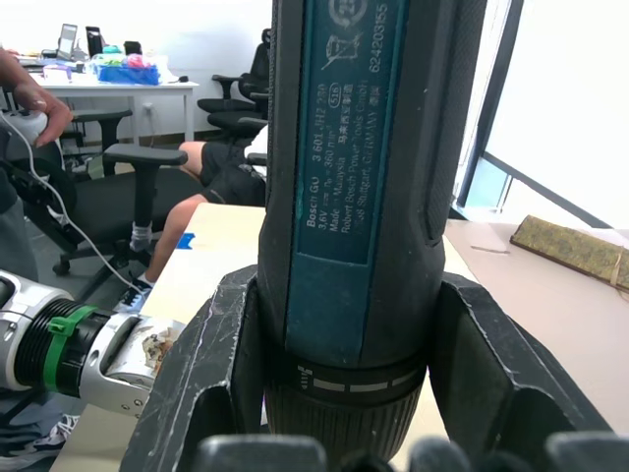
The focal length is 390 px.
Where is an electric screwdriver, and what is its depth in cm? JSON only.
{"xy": [371, 76], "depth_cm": 5.8}
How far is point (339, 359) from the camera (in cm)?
7.2
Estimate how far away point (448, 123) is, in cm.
6.2
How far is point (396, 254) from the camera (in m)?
0.06
